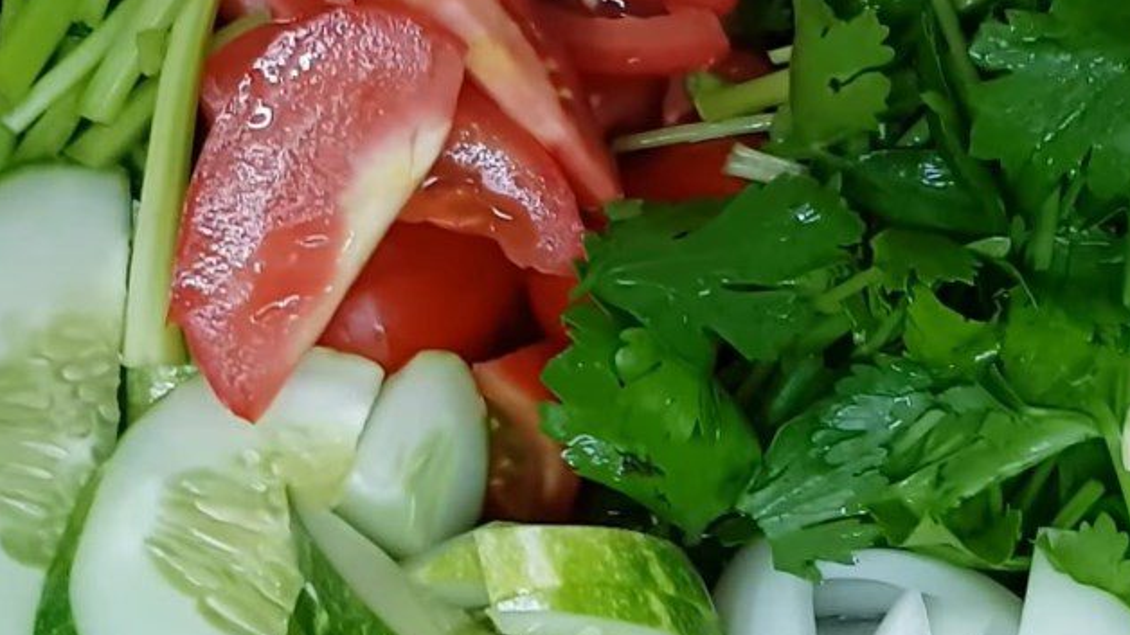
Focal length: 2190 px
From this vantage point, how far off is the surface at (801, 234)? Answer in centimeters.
approximately 25.8cm

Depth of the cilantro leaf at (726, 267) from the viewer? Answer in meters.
approximately 0.257m

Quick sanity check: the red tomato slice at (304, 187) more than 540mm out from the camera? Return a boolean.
false

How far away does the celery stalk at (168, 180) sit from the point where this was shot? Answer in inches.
approximately 10.6in

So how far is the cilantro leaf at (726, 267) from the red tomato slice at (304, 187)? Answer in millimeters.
approximately 52mm

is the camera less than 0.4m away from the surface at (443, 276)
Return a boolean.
true

